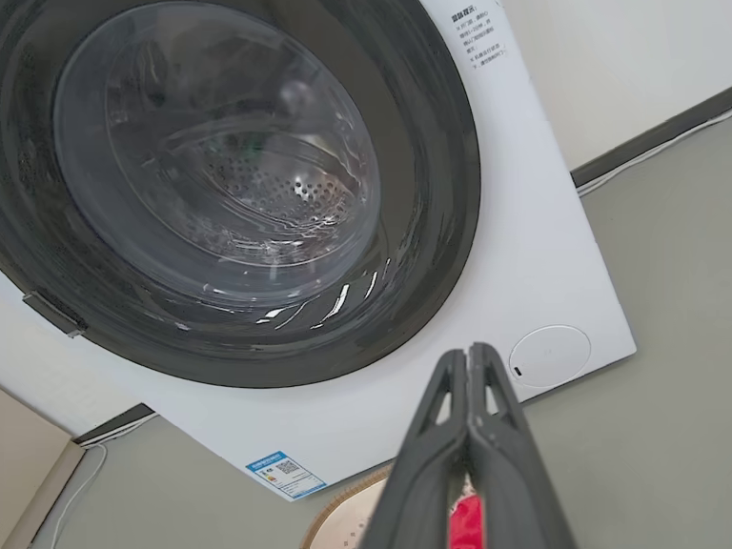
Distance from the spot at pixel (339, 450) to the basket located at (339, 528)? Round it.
6 in
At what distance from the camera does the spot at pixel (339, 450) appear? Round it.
29 in
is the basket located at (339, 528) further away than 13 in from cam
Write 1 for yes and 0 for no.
1
